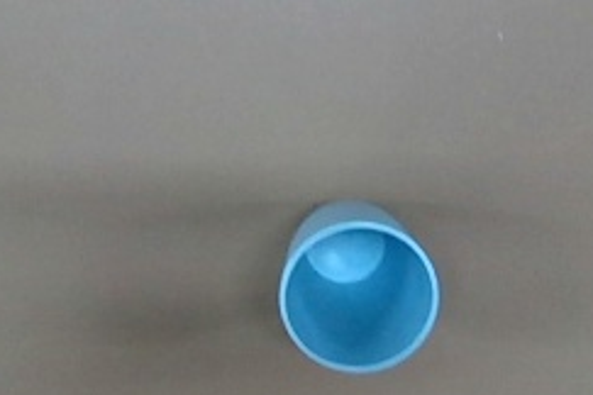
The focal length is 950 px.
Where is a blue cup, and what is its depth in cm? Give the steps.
Pixel: (357, 296)
Opposite edges: (295, 231), (416, 352)
Size in the image = sqrt((416 - 295)^2 + (352 - 231)^2) = 171 px
True size: about 9.1 cm
Distance = focal length * true size / size in the image = 950 * 9.1 / 171 = 50.6 cm
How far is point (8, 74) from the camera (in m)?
0.540
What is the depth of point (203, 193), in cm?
55.6
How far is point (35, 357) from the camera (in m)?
0.572
